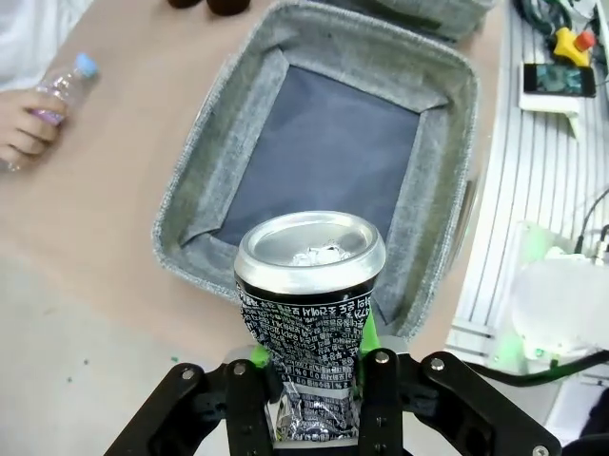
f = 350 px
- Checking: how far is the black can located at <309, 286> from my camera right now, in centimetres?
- 10 centimetres
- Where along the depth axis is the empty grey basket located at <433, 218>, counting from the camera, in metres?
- 0.32 metres
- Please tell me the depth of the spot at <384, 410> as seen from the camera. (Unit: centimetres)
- 8 centimetres
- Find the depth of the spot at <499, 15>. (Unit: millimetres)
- 384 millimetres
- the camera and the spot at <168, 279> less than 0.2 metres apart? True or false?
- False
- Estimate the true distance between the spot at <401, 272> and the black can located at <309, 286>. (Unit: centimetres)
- 25 centimetres
